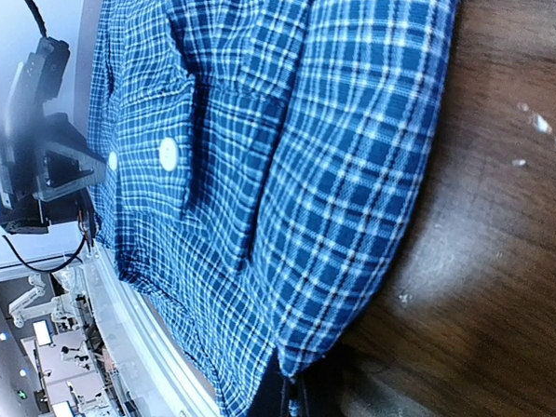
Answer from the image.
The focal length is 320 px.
Distance and direction, both horizontal and vertical, from the gripper's aim to the cloth there at (x=303, y=336)? Reply in plain English. Answer: 0.1 in right and 1.1 in up to line up with the cloth there at (x=303, y=336).
